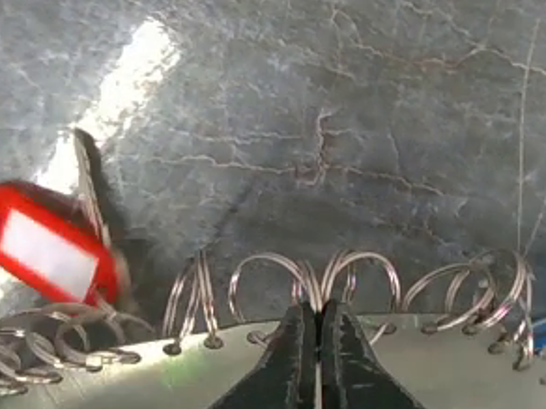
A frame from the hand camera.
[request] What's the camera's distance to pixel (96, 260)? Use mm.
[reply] Maybe 204 mm.
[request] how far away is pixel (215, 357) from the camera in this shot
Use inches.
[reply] Estimated at 7 in.
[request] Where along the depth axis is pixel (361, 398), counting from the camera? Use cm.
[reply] I'd say 10 cm.
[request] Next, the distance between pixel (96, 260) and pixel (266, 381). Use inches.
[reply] The distance is about 4 in.
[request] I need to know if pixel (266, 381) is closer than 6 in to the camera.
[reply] Yep
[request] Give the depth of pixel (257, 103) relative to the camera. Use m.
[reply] It's roughly 0.21 m from the lens.
